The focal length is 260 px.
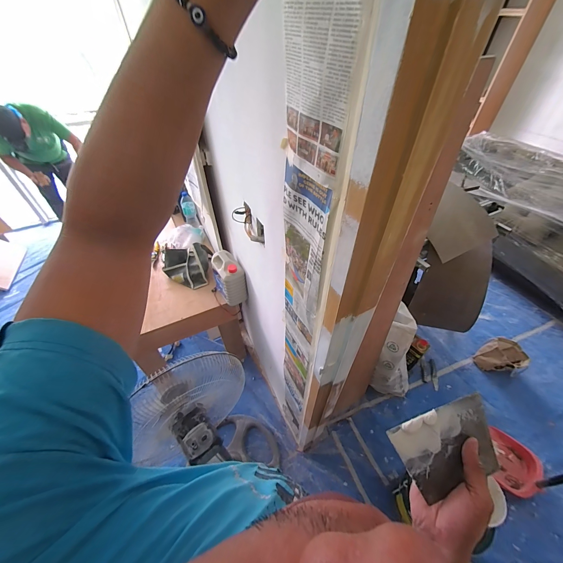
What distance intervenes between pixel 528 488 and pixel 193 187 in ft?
7.246

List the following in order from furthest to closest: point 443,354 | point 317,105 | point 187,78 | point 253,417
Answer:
point 443,354, point 253,417, point 317,105, point 187,78

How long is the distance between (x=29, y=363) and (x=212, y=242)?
1.534 meters

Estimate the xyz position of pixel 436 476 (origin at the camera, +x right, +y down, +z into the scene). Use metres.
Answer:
(0.200, 0.251, 0.334)

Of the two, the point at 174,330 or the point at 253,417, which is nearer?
the point at 174,330

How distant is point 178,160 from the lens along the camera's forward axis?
0.232 meters

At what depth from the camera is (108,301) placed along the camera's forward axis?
23.9cm

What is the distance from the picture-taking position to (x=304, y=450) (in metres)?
1.391

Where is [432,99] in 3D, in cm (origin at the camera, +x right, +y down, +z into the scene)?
(15.2, -18.3, 26.1)

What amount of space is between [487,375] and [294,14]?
2104mm

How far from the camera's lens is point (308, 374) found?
2.610ft

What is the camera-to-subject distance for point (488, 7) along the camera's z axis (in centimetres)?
22.3

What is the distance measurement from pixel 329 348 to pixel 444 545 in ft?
1.122

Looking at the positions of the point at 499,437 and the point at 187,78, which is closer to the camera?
the point at 187,78

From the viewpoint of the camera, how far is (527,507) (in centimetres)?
122.2

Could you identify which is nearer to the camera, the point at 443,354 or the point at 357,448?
the point at 357,448

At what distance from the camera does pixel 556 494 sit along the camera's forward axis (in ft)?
4.176

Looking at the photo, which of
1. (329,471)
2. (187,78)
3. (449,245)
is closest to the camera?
(187,78)

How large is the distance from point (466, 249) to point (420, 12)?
4.230ft

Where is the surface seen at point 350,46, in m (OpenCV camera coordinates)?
(0.070, -0.238, 0.263)

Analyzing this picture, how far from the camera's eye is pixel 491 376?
1.659 metres

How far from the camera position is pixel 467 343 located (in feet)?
6.064

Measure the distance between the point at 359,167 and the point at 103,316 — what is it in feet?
1.044
